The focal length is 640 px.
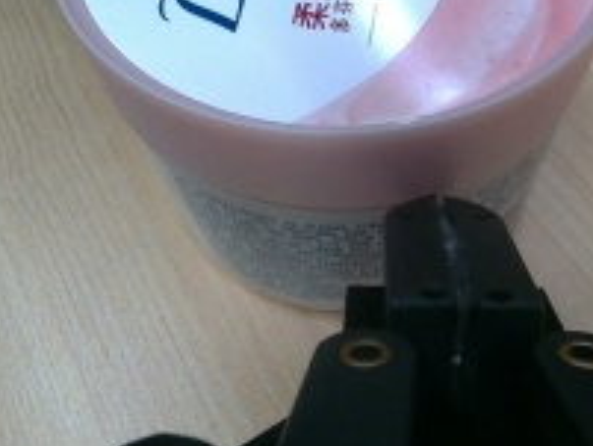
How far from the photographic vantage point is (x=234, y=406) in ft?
0.458

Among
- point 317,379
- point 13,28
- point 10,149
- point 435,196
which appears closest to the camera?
point 317,379

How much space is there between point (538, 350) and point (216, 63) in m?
0.060

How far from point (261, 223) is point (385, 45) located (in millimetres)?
38

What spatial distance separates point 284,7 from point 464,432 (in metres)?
0.067

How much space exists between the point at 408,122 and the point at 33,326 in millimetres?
105

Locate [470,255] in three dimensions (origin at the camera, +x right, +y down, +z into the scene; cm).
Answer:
(2.3, 0.4, 8.2)

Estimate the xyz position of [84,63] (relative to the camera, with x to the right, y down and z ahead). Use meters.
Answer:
(-0.059, -0.045, 0.191)

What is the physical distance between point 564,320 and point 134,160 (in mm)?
114

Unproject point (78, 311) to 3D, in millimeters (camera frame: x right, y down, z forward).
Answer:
(-49, 20, 154)

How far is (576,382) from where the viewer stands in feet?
0.211

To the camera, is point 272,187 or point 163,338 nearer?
point 272,187

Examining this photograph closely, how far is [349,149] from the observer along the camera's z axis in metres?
0.092

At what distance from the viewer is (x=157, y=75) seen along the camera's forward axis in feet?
0.315

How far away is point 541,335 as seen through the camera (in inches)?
2.91

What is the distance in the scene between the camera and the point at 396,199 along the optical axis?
0.089 meters

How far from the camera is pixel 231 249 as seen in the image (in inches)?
5.36

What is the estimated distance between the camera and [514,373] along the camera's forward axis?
0.074 metres

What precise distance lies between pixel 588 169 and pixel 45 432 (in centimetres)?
14.1

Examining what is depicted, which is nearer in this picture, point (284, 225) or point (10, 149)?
point (284, 225)

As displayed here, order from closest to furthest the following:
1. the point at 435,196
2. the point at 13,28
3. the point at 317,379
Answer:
the point at 317,379
the point at 435,196
the point at 13,28

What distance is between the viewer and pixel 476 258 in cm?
8.1

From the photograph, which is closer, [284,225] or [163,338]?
[284,225]
